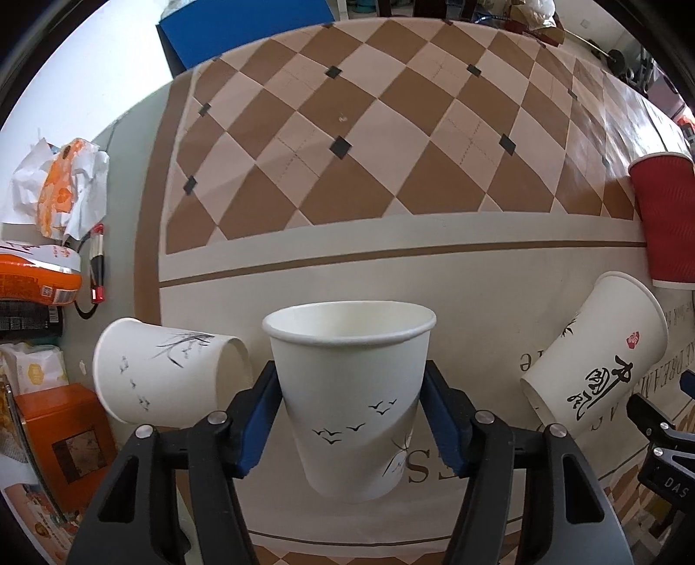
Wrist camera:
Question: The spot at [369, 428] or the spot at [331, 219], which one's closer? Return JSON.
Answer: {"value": "spot at [369, 428]"}

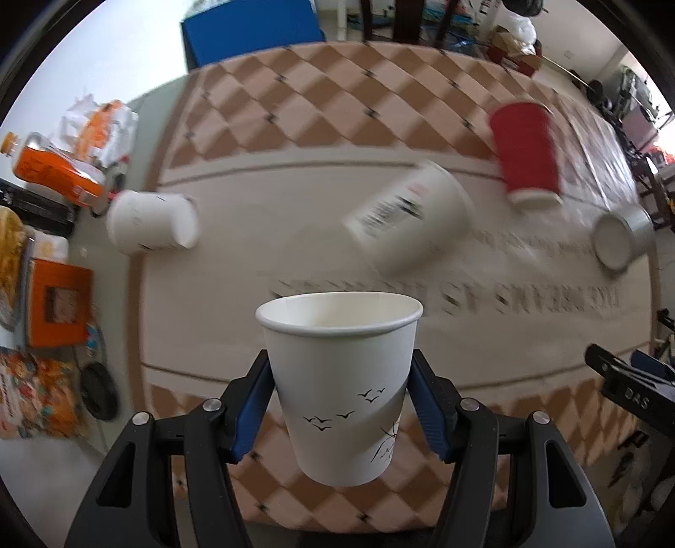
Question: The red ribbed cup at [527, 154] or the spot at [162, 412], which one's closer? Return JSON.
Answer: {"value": "red ribbed cup at [527, 154]"}

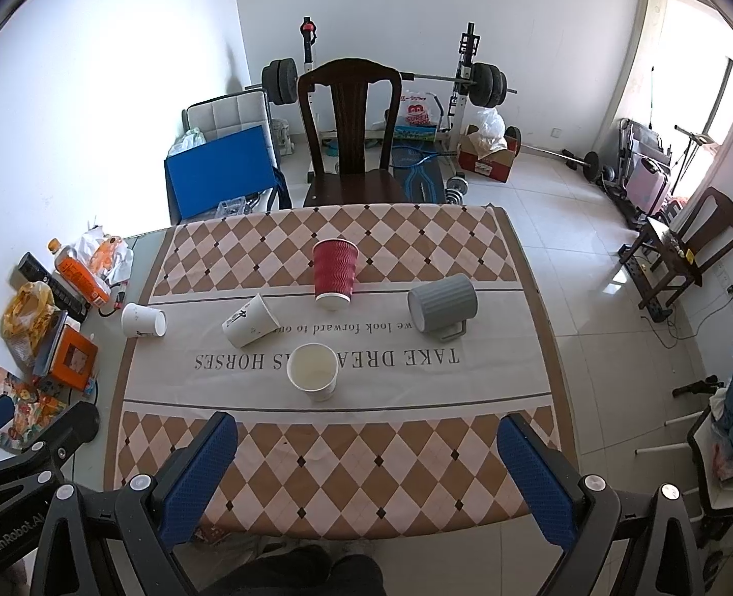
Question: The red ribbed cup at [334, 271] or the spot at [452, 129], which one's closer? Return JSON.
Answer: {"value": "red ribbed cup at [334, 271]"}

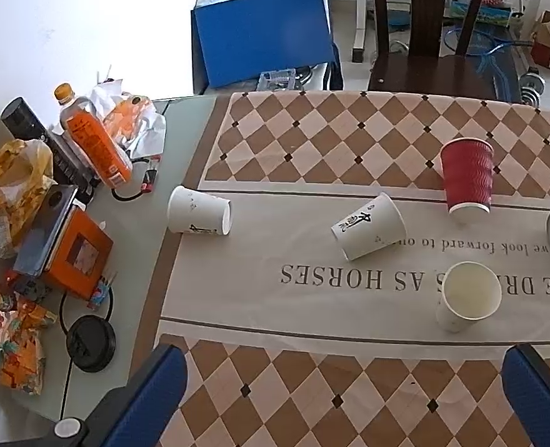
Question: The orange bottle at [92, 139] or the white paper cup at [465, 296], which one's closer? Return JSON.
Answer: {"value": "white paper cup"}

